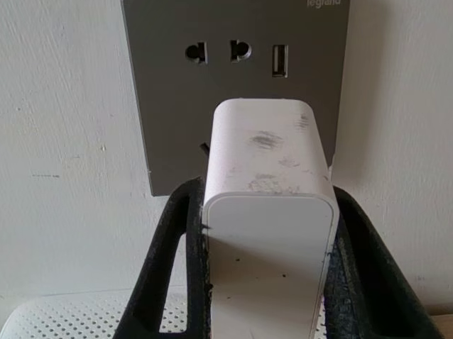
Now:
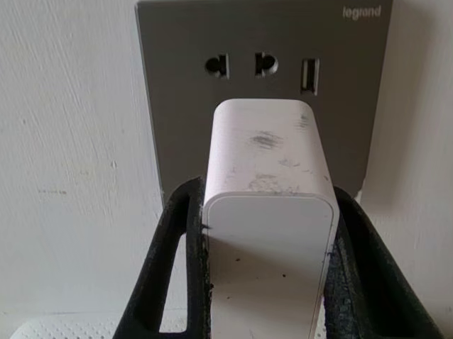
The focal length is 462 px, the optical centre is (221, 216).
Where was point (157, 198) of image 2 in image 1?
[145, 178]
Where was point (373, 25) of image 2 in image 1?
[335, 13]
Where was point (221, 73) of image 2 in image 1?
[200, 59]
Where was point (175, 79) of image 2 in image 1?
[159, 66]
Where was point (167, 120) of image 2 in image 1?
[153, 104]
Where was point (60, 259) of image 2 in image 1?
[54, 240]
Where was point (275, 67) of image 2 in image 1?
[249, 53]
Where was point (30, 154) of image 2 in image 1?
[25, 140]
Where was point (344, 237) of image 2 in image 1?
on the gripper
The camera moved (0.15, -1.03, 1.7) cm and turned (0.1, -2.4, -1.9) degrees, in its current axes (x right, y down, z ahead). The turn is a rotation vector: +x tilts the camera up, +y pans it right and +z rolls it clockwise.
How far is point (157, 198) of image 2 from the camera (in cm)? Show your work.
In image 1: (145, 178)
Lens distortion: small
Corrected for the turn = (145, 178) rotated by (-0.1, 2.4, 1.9) degrees = (166, 177)
Parallax in y = 177 - 198 = -21 px
Pixels from centre = 177 - 216 = -39 px
Depth = (focal length * move down - pixels from centre * move ahead) / parallax = (462 * (-1.03) - (-39) * 1.7) / (-21) = (-475.86 - (-66.3)) / (-21) = -409.56 / (-21) = 19.5 cm
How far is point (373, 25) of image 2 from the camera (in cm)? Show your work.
In image 1: (335, 13)
Lens distortion: small
Corrected for the turn = (335, 13) rotated by (-0.1, 2.4, 1.9) degrees = (362, 16)
Parallax in x = 362 - 373 = -11 px
Pixels from centre = 362 - 221 = 141 px
Depth = (focal length * move right - pixels from centre * move ahead) / parallax = (462 * 0.15 - 141 * 1.7) / (-11) = (69.3 - 239.7) / (-11) = -170.4 / (-11) = 15.5 cm
